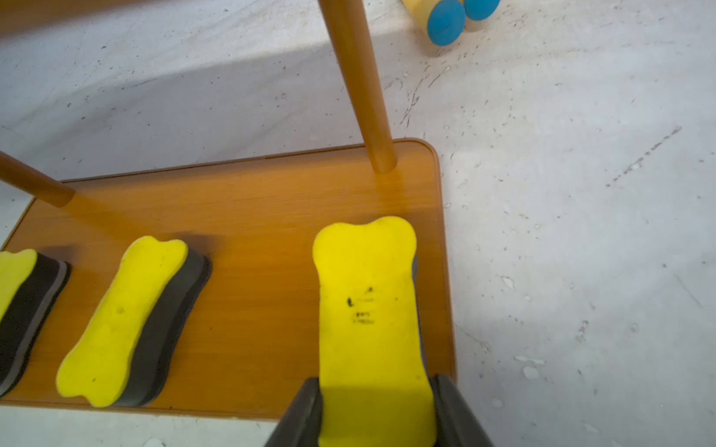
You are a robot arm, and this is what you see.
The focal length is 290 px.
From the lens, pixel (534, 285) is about 13.2cm away.
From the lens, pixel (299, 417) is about 7.5cm away.
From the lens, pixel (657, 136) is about 14.8cm away.
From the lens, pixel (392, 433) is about 7.8cm away.
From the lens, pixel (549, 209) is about 14.5cm away.
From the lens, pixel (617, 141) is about 15.2cm away.
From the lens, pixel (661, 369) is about 10.7cm away.
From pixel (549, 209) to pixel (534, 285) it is 4.0cm.
